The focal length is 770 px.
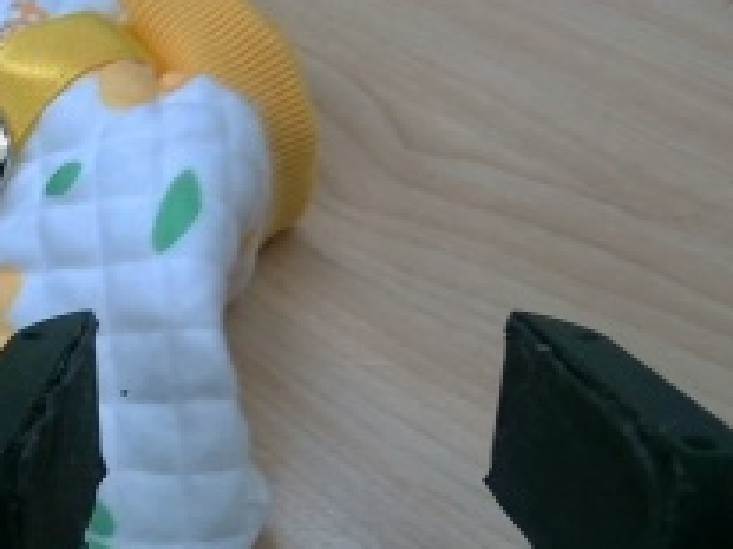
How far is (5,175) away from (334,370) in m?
0.08

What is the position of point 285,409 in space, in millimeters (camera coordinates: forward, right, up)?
(161, -17, -28)

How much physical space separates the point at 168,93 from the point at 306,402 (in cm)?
6.9

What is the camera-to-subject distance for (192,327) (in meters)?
0.11

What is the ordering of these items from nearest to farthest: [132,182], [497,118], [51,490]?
[51,490] < [132,182] < [497,118]

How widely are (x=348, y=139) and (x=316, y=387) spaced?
0.07 meters

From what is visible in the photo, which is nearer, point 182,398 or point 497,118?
point 182,398

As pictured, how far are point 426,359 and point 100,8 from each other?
98 millimetres

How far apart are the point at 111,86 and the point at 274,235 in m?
0.07

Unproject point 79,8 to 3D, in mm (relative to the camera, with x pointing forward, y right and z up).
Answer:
(147, -56, 52)

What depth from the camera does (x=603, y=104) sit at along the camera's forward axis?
214 millimetres

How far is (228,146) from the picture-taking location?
0.428 feet

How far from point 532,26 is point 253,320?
12.3 cm

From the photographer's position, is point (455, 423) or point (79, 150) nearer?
point (79, 150)

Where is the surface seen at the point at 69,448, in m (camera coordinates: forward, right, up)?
(0.075, -0.031, -0.018)

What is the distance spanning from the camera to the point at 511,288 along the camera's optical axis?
0.589 feet

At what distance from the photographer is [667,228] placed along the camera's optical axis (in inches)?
7.48

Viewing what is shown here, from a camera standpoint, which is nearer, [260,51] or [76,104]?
[76,104]

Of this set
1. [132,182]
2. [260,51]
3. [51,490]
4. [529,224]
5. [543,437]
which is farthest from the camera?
[529,224]

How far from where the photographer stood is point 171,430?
11.2 centimetres

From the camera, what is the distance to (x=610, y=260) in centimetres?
18.5

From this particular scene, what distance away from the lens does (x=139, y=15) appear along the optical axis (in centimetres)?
15.1

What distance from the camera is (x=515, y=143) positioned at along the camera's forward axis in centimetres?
20.6
